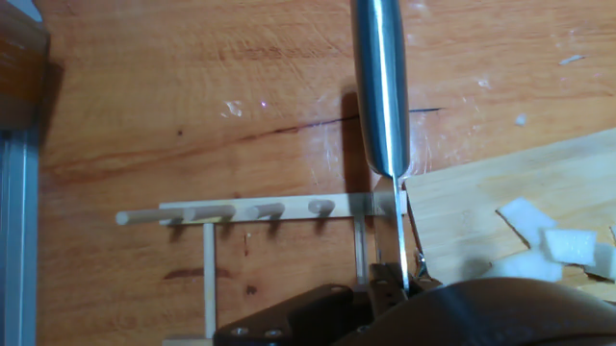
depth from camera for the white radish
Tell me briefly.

The range from the camera to the white radish is 12.7 inches.

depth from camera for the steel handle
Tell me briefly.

The range from the camera to the steel handle is 7.0 inches.

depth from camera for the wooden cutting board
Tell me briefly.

The range from the camera to the wooden cutting board is 13.7 inches.

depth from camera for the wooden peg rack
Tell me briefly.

The range from the camera to the wooden peg rack is 14.5 inches.

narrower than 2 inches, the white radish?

Yes

